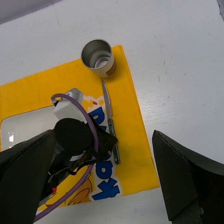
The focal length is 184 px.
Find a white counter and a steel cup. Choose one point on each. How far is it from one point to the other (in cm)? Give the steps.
White counter: pixel (185, 70), depth ~ 46.0 cm
Steel cup: pixel (97, 57), depth ~ 49.3 cm
Difference in the image plane ~ 22.9 cm
Depth difference = 49.3 - 46.0 = 3.3 cm
Distance = sqrt(difference in the image plane**2 + depth difference**2) = sqrt(22.9**2 + 3.3**2) = 23.1 cm
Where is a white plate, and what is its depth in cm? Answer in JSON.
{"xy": [22, 128], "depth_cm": 54.5}
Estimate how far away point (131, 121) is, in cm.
47.2
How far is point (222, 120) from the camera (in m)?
0.42
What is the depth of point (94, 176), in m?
0.47
